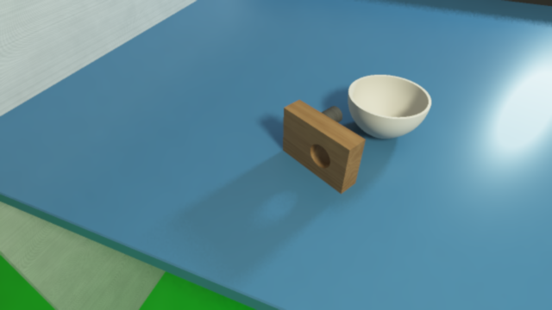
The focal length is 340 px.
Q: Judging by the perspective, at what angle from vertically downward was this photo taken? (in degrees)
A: 47°
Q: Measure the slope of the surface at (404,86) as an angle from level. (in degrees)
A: 84°
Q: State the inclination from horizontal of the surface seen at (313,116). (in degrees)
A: 0°
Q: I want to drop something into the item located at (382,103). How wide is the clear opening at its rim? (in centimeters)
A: 12cm
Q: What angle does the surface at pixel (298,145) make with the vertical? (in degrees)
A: 0°
